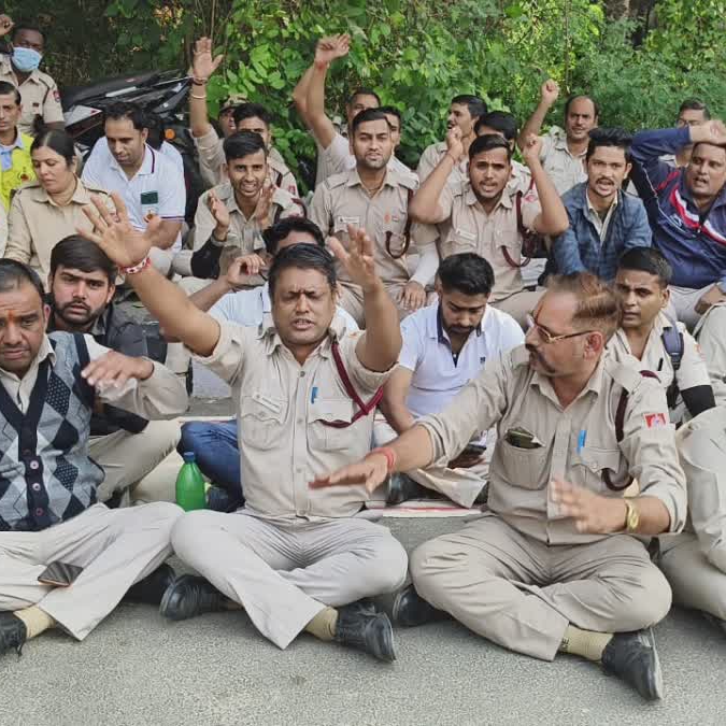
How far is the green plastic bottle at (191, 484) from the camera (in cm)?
473.4
